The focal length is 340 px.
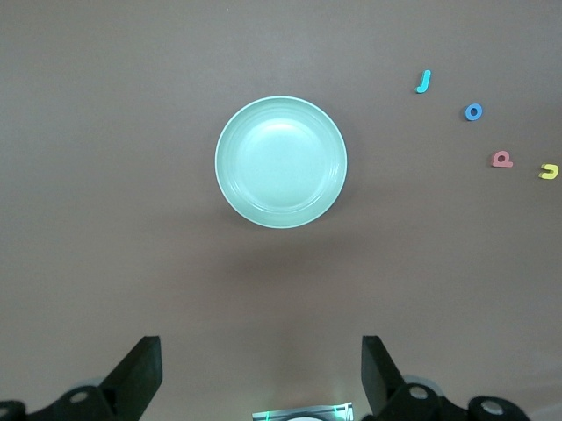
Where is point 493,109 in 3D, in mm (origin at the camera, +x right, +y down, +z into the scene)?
(321, -161, 515)

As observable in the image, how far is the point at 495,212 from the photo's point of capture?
0.556 meters

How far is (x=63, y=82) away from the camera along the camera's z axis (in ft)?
1.630

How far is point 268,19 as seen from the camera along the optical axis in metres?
0.480

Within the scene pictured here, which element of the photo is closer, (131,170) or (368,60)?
(368,60)

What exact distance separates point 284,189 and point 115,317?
1.226 feet

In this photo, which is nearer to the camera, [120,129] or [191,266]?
[120,129]

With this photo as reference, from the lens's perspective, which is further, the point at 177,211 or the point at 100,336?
the point at 100,336

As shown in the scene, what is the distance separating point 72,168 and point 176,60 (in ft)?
0.768

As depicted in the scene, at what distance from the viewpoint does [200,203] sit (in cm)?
54.5

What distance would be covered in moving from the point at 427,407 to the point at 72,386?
73.5 centimetres

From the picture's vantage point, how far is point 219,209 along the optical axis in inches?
21.57

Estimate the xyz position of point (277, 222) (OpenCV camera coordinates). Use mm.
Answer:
(-9, 13, 532)

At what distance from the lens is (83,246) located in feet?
1.838

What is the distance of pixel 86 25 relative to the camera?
479 millimetres

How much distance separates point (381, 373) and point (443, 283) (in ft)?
1.740

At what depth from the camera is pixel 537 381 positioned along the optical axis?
639 mm
